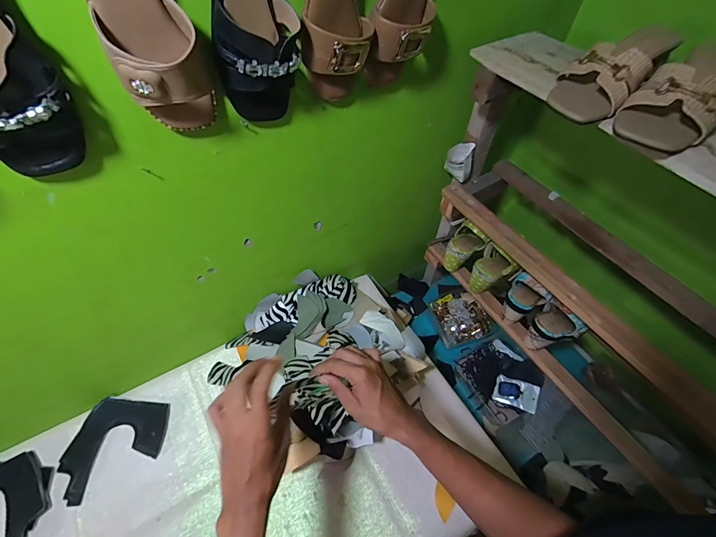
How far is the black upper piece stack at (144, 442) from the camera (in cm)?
69.4
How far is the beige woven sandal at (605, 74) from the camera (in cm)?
44.2
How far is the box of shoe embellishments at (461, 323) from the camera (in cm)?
97.0
